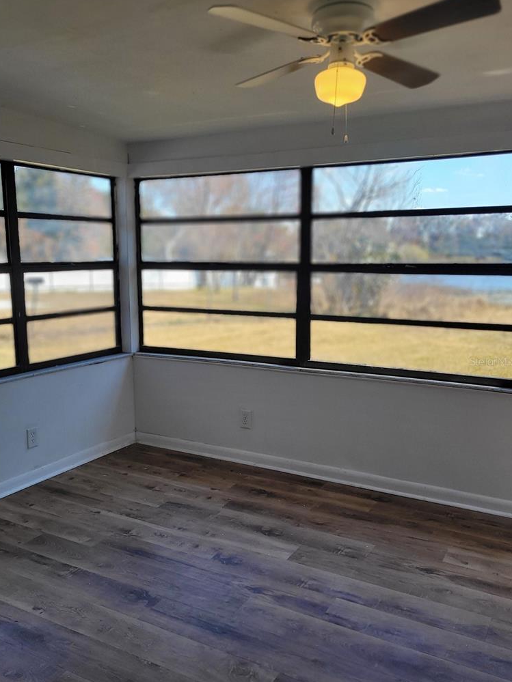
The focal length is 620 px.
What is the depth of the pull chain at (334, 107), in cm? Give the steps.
Edge pixels: (336, 79), (333, 135)
Actual span ~ 18.3 cm
Span in pixels = sqrt((336 - 333)**2 + (135 - 79)**2) = 56 px
Distance from the camera = focal length * actual span / span in pixels = 620 * 18.3 / 56 = 202.6 cm
